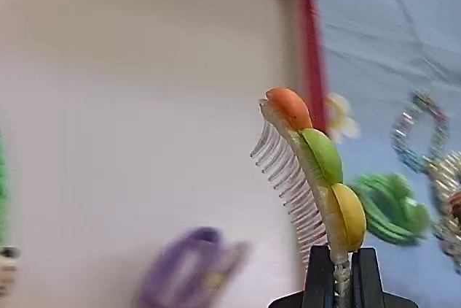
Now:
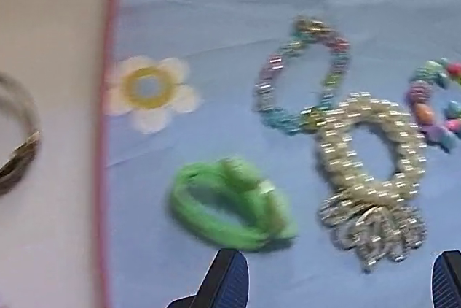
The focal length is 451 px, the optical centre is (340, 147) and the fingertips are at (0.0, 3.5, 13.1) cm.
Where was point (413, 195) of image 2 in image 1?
out of view
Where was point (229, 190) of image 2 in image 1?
[392, 197]
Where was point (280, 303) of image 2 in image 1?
[411, 284]
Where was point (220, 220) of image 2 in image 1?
[382, 217]
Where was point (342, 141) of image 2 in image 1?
[451, 182]
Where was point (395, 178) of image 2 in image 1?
out of view
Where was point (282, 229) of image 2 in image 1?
[419, 231]
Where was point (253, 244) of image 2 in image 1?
[400, 238]
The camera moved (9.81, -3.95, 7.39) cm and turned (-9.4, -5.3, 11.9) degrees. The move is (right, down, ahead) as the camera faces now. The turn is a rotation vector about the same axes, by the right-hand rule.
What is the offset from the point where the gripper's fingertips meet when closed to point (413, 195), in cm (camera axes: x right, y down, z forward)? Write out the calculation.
Same point in image 1: out of view, so can't triangulate
Depth by eye ≈ 21.5 cm
Right of the camera = (x - centre x) × depth / focal length = (413 - 340) × 21.5 / 451 = 3.5 cm
Down from the camera = (y - centre y) × depth / focal length = (195 - 147) × 21.5 / 451 = 2.3 cm
From the fingertips = (right, down, depth) - fingertips = (3.5, 2.3, 21.5) - (0.0, 3.5, 13.1) = (3.5, -1.2, 8.4) cm
Between the fingers? no
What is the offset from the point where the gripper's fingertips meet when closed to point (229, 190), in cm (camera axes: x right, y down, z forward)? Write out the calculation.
Same point in image 1: (392, 197)
Lens distortion: small
Without the rotation = (392, 197) rotated by (9.4, 5.3, -11.9) degrees = (436, 107)
Disparity in x = 436 - 229 = 207 px
Pixels from centre = 436 - 340 = 96 px
Depth = (focal length × move right - pixels from centre × move ahead) / disparity = (451 × 9.81 - 96 × 7.39) / 207 = (4424.31 - 709.44) / 207 = 3714.87 / 207 = 17.9 cm
Right of the camera = (x - centre x) × depth / focal length = (229 - 340) × 17.9 / 451 = -4.4 cm
Down from the camera = (y - centre y) × depth / focal length = (190 - 147) × 17.9 / 451 = 1.7 cm
From the fingertips = (right, down, depth) - fingertips = (-4.4, 1.7, 17.9) - (0.0, 3.5, 13.1) = (-4.4, -1.8, 4.8) cm
Between the fingers? no
